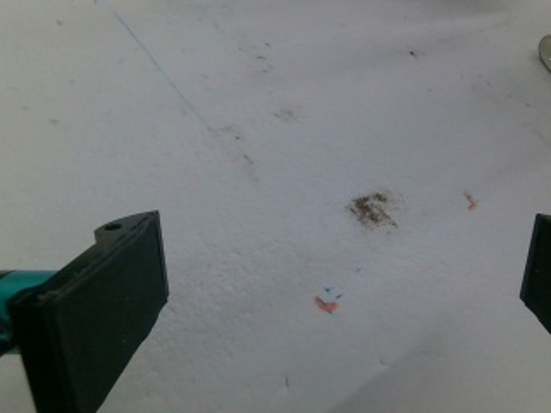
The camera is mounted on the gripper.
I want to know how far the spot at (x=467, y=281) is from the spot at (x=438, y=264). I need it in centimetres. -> Somewhere around 1.4 cm.
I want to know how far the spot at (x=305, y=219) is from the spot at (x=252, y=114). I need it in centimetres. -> Somewhere around 7.3 cm.
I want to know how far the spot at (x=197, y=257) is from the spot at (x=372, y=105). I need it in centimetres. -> Somewhere around 14.2 cm.
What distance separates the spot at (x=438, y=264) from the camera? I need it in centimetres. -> Approximately 16.0 cm.
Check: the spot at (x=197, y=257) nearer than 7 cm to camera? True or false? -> False.
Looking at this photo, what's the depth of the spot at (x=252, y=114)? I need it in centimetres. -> I'd estimate 20.6 cm.
